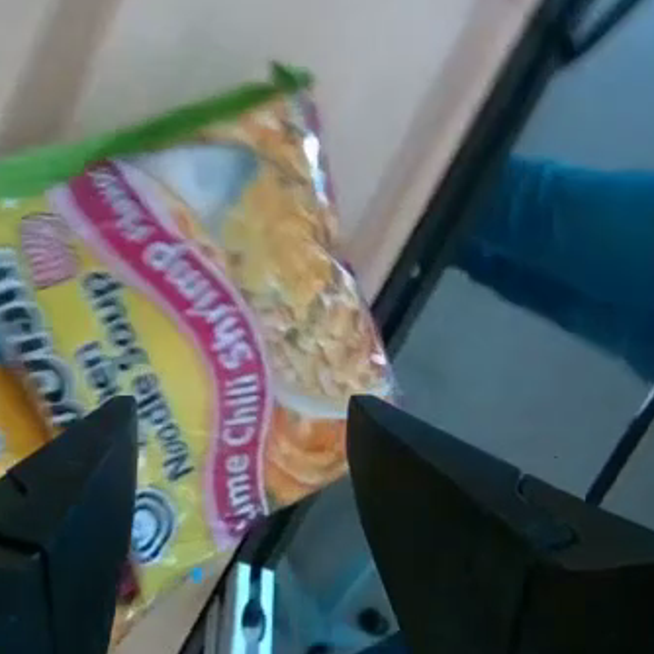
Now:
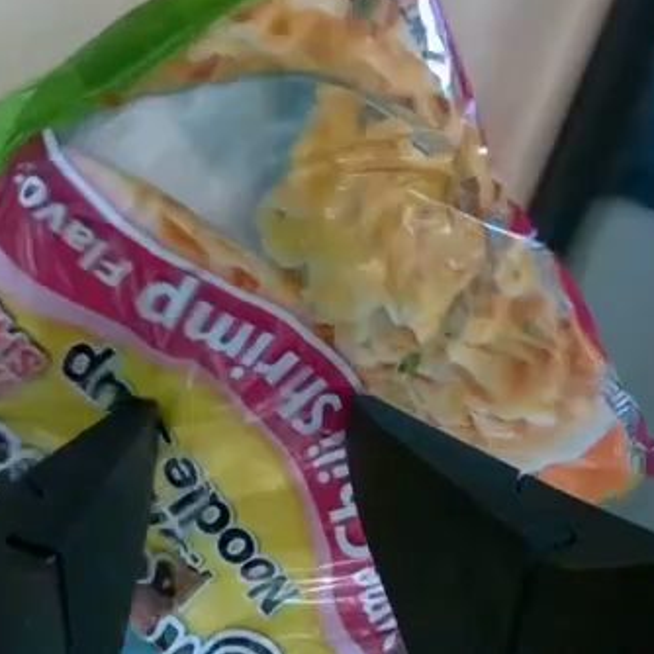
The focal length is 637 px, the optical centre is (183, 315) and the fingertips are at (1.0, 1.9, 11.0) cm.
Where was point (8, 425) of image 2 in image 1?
[43, 308]
